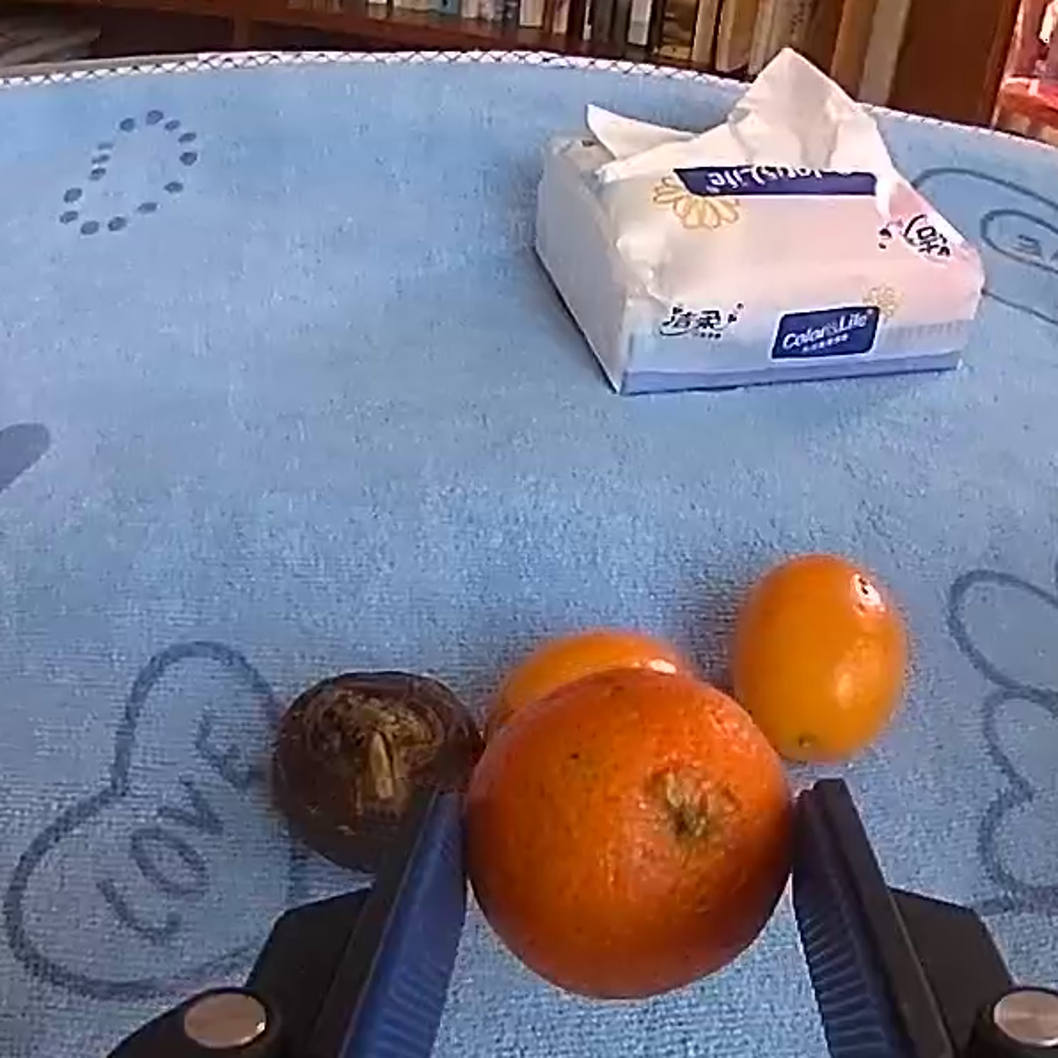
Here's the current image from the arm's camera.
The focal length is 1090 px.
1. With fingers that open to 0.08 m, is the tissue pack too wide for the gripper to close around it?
Yes.
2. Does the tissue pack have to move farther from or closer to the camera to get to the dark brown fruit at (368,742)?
Closer.
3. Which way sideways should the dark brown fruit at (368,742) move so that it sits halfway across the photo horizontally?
Right.
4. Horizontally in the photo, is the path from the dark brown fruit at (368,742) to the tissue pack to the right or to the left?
Right.
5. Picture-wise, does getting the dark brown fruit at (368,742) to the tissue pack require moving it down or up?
Up.
